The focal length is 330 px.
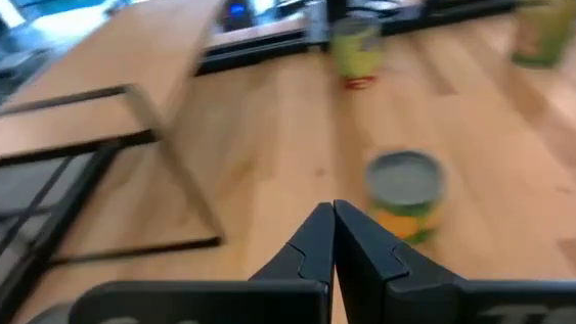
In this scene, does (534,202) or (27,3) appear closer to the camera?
(534,202)

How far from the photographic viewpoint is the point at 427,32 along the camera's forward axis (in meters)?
0.56

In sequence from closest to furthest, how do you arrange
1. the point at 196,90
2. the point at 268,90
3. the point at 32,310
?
the point at 32,310 < the point at 268,90 < the point at 196,90

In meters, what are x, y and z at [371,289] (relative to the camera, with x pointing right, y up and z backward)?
(0.017, -0.025, -0.065)

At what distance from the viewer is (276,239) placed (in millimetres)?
322

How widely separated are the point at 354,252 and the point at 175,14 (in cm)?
45.9

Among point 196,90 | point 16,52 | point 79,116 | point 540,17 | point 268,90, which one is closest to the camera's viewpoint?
point 79,116

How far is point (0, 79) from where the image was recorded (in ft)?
10.63

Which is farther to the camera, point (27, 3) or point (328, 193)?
point (27, 3)

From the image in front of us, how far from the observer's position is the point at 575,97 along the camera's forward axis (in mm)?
369

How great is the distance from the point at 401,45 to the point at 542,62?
0.20 m

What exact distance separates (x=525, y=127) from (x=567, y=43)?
0.495ft

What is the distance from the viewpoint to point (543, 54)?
40.8 centimetres

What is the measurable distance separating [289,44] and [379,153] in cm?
32.8

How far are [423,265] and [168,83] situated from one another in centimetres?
27.5

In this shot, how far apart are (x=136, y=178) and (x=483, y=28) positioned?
0.58 metres

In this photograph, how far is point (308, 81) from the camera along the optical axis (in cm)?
53.0

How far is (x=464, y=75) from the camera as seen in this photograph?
0.45 metres

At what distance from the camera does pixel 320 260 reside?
6.6cm

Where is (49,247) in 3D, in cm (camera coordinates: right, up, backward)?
(-26.1, -9.4, -37.0)

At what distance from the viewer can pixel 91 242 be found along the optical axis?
14.71 inches

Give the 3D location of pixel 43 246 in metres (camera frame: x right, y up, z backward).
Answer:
(-0.263, -0.091, -0.364)

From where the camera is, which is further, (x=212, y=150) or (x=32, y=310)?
(x=212, y=150)
